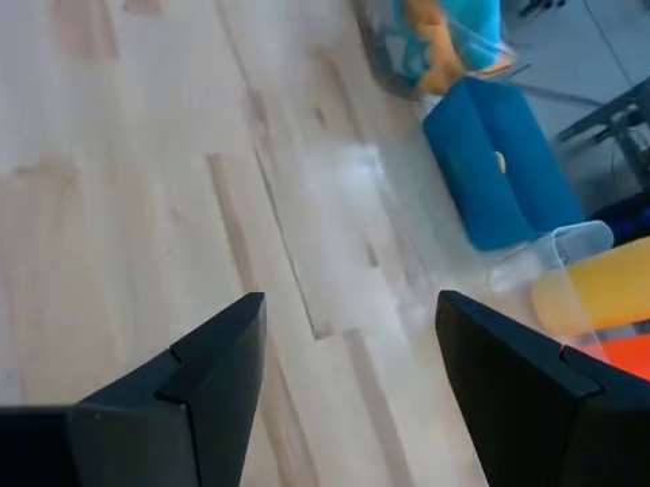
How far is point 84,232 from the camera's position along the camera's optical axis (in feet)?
0.854

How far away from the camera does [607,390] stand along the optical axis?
0.061 metres

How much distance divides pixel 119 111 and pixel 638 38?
630.1 centimetres

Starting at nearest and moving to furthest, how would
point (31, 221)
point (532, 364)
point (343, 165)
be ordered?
point (532, 364)
point (31, 221)
point (343, 165)

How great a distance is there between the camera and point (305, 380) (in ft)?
0.996

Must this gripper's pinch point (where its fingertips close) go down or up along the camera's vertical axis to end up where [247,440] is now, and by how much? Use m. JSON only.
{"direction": "down", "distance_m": 0.022}

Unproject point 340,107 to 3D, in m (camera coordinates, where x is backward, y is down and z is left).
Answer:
(-0.437, -0.135, -0.015)

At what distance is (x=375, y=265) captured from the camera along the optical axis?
0.381 meters

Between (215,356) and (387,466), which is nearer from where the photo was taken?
(215,356)

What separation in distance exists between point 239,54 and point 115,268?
22.7 centimetres

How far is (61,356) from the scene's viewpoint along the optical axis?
0.756 ft

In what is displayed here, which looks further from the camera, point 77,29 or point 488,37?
point 488,37

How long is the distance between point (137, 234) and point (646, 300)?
1.409 ft

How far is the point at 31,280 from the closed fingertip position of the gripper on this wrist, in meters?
0.211

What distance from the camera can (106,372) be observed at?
23.9 centimetres

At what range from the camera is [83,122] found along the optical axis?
0.285 meters

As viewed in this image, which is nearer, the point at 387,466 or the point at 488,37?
the point at 387,466

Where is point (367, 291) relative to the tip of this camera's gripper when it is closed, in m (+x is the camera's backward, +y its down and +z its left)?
(-0.256, 0.022, -0.026)

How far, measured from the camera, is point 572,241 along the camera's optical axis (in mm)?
476

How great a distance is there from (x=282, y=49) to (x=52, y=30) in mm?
198

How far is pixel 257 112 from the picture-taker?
1.226 ft

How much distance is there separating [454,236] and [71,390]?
0.364 meters

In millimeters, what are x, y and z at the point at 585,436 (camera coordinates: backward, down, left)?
(-57, 25, -34)

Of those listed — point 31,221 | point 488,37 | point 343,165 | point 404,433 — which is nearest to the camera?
point 31,221

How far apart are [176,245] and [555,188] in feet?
1.401

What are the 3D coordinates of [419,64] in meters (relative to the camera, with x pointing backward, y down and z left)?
(-0.462, -0.189, -0.099)

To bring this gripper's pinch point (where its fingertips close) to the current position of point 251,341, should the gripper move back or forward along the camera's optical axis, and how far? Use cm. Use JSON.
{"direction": "back", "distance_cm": 2.1}
